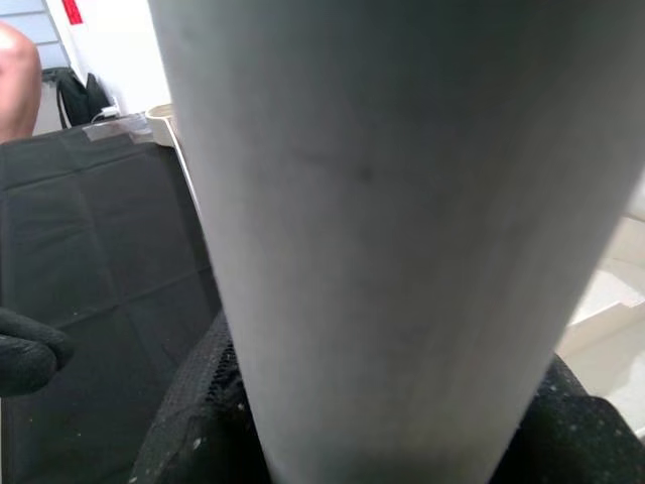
the surface at (28, 98) depth (from camera) (inches) ... 40.6
the surface at (481, 120) observed depth (inches) ... 1.4
sensor-to-surface at (414, 177) distance (inches) ... 1.5
the surface at (515, 231) camera range (inches) ... 1.7
Distance (the surface at (515, 231), the surface at (28, 98)) (inches) ... 51.4
